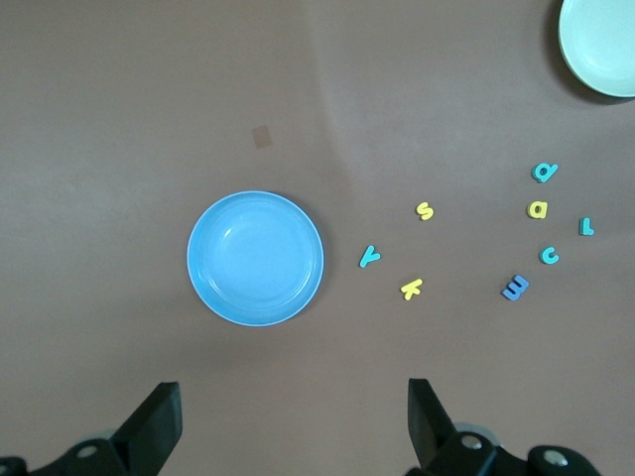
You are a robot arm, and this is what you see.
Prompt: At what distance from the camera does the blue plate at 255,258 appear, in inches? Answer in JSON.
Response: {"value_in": 22.6}

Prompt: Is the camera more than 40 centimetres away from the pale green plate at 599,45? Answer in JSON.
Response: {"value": true}

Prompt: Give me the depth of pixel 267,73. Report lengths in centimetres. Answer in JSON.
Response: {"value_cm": 55.0}

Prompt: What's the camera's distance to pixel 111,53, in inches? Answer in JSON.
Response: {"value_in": 21.6}

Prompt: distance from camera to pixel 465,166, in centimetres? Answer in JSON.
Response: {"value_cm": 56.3}

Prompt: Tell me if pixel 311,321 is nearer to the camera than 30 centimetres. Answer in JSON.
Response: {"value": false}

